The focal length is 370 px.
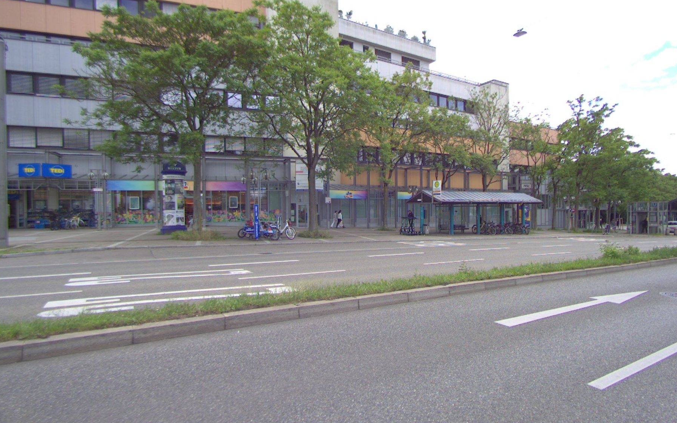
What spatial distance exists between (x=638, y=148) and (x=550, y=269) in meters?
54.7

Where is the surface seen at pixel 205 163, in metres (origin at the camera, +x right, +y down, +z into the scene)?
(-11.08, -3.83, 30.87)

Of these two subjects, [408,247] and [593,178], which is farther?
[593,178]

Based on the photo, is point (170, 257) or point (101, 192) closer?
point (170, 257)

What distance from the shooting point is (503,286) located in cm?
726

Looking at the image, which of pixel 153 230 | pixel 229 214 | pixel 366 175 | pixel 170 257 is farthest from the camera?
pixel 366 175

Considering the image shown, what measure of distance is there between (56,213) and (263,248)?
78.8 ft

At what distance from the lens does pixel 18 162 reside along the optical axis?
24515mm

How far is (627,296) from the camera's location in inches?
263

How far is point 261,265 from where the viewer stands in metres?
10.5

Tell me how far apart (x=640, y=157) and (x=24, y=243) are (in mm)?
54689

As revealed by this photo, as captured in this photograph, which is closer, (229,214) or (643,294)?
(643,294)

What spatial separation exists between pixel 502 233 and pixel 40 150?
3578 cm

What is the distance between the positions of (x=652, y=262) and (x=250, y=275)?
11944 millimetres

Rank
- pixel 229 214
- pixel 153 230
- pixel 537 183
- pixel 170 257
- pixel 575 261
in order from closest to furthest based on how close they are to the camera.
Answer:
pixel 575 261, pixel 170 257, pixel 153 230, pixel 229 214, pixel 537 183

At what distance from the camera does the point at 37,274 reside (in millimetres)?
8934

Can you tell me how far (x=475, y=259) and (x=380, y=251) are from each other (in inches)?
154

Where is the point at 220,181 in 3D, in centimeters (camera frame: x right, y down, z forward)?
(-928, -222, 2897)

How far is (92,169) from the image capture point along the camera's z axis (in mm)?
28316

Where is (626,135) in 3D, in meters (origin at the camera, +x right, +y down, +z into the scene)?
(30.43, -7.66, 38.80)

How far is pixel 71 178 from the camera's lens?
1133 inches

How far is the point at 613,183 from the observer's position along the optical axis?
40.6m

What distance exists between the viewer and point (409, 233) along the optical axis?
85.6 ft
